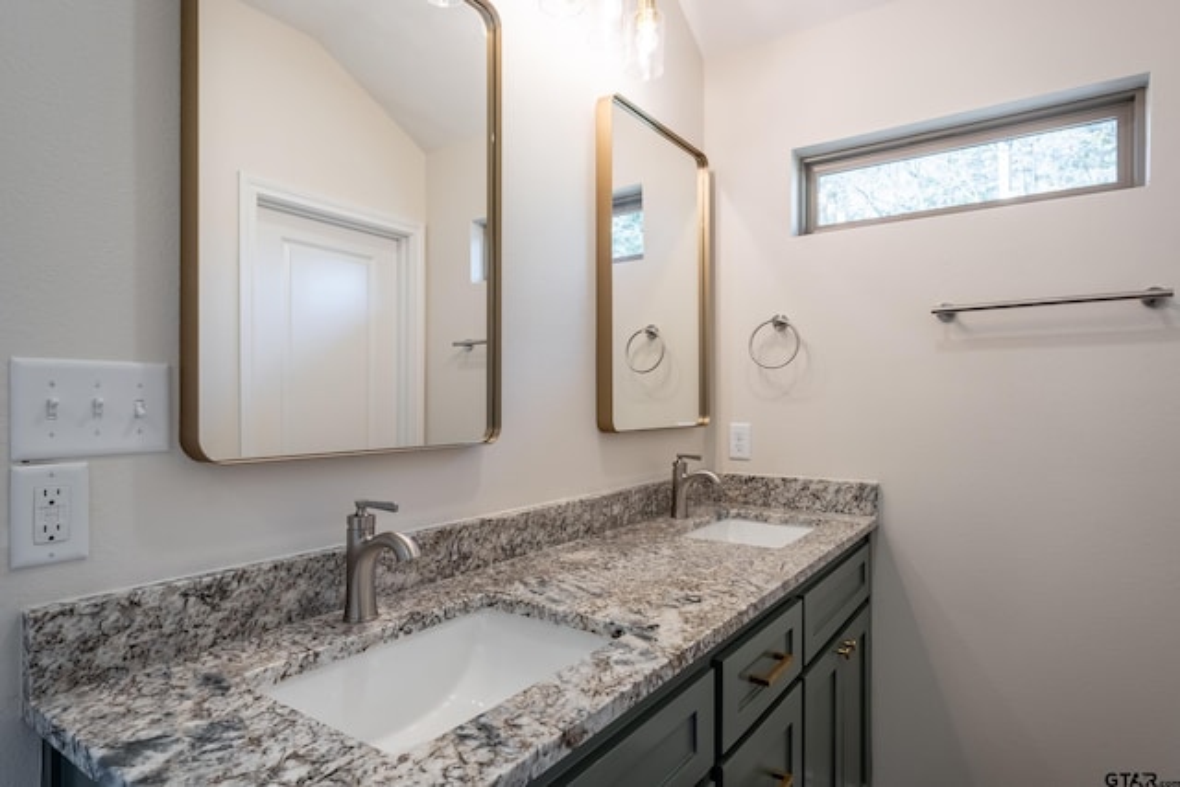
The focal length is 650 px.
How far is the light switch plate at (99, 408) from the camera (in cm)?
80.2
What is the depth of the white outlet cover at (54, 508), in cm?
76.7
